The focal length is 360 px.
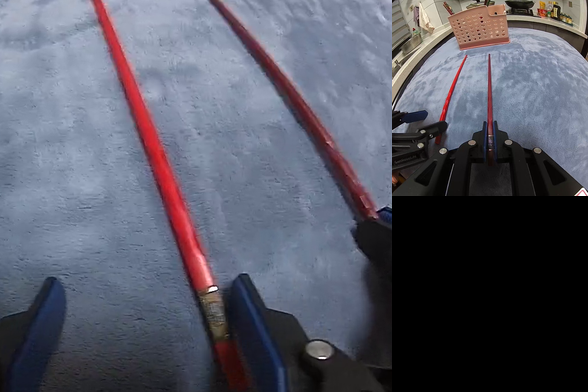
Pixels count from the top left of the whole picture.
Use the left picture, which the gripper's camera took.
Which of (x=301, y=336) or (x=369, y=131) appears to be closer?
(x=301, y=336)

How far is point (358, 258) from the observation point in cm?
14.6

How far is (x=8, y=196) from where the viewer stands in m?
0.124

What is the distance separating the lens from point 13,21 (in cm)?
16.5

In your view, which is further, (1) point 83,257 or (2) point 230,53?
(2) point 230,53

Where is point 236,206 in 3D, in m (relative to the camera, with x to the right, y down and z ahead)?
(0.017, 0.004, 0.144)

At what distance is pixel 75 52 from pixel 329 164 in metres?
0.138

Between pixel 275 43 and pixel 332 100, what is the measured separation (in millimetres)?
48

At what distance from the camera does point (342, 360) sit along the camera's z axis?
0.076m

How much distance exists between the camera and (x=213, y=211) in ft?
0.464

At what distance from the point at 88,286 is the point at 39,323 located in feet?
0.105

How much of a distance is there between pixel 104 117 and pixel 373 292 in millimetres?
143

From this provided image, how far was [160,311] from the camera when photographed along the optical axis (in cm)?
12.0

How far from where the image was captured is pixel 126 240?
128 millimetres

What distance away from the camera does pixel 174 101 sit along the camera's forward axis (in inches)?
6.32

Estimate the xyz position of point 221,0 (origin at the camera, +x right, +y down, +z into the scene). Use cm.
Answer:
(2.0, -12.5, 20.4)
